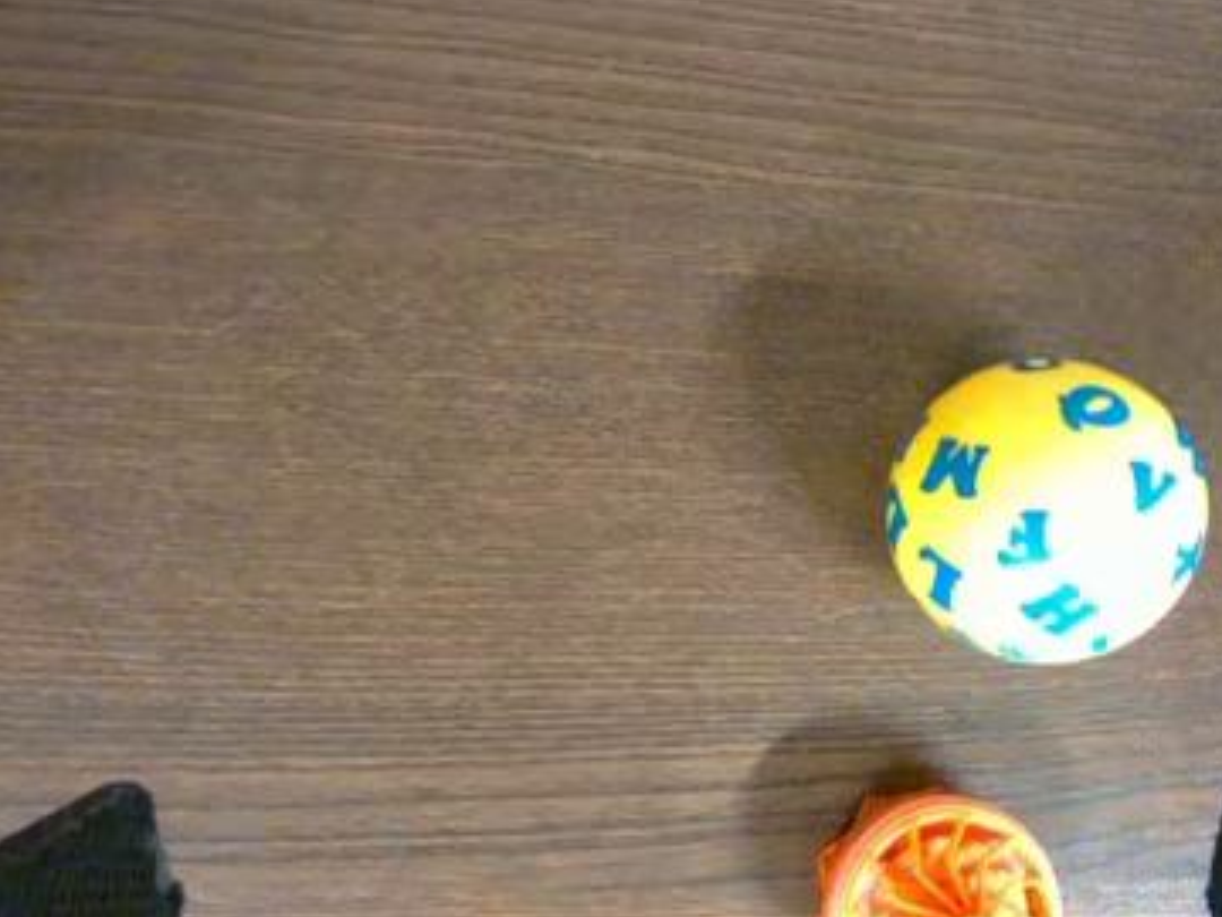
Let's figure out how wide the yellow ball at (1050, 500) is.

Just about 6.3 cm.

